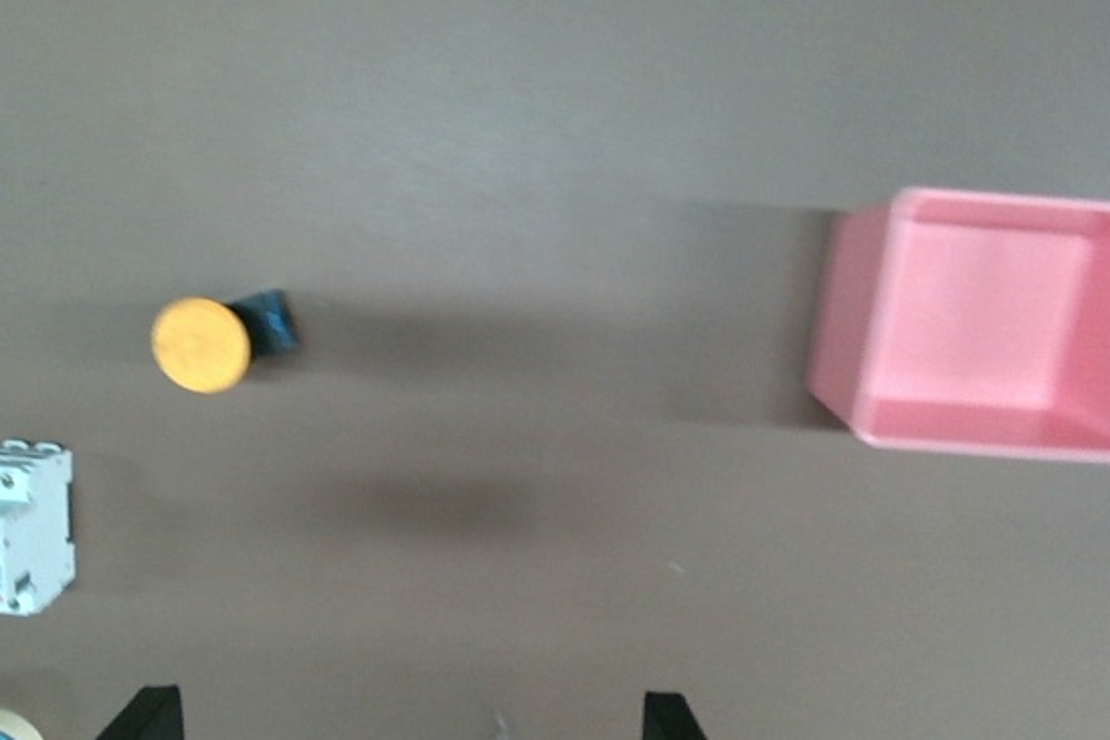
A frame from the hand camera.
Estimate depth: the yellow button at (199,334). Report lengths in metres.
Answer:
0.318
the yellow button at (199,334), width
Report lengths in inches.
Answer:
1.6
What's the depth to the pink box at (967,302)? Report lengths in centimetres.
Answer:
39.6
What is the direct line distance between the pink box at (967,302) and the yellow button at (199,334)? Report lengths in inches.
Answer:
14.7
